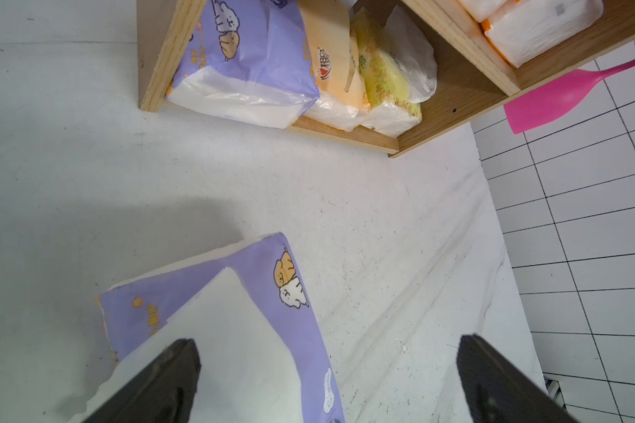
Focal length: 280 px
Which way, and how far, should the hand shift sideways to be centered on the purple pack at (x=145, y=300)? left: 7.7 cm
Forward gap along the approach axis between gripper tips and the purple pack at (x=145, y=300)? roughly 2.7 cm
